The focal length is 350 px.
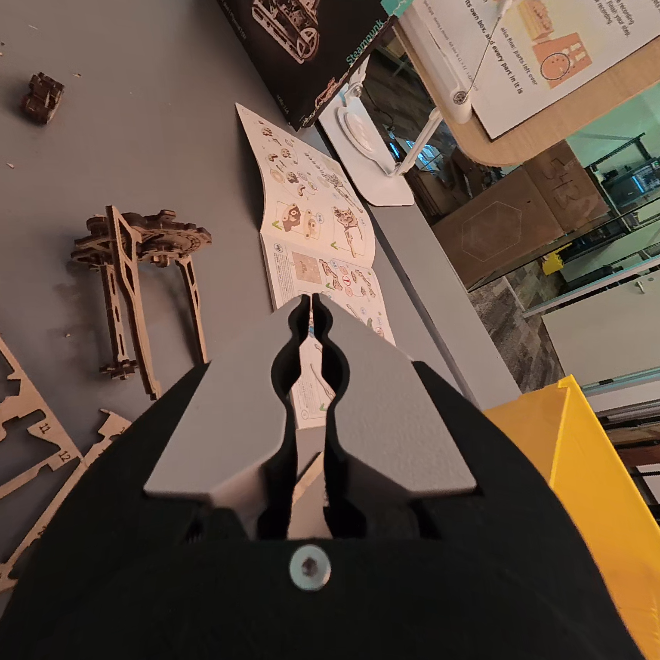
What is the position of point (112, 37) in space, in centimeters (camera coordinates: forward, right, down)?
(24.3, -16.1, -21.4)

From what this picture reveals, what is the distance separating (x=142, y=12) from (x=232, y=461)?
1.253 feet

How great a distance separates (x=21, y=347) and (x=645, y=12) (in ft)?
1.621

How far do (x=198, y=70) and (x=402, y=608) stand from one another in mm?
389

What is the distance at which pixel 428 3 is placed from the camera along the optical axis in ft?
1.089

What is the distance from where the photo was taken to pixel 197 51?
31.0cm

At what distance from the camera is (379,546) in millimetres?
53

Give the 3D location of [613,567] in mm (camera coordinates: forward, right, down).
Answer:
(368, 284, 240)

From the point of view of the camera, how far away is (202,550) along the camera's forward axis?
52 millimetres

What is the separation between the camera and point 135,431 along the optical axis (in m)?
0.074

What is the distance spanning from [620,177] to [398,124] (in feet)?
9.915

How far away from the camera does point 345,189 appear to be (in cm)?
37.7

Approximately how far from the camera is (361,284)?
0.341m

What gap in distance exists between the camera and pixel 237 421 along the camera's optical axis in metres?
0.078

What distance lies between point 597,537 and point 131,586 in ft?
1.552

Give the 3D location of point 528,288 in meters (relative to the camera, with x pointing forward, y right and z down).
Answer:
(4.371, 2.401, -0.512)

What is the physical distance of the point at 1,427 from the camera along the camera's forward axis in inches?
4.86

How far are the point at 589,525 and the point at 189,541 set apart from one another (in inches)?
17.97
